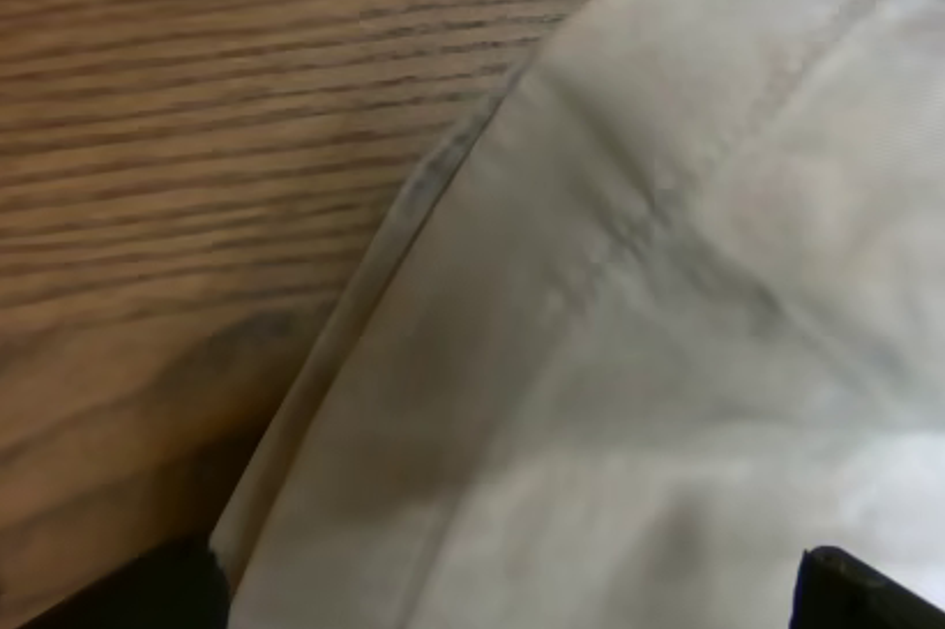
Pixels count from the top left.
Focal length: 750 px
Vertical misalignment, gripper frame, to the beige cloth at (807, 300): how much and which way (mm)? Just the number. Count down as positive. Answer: -10
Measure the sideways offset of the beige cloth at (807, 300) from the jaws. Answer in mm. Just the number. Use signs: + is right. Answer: 59
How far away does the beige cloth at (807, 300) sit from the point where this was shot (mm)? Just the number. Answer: 146
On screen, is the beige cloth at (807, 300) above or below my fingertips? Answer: above
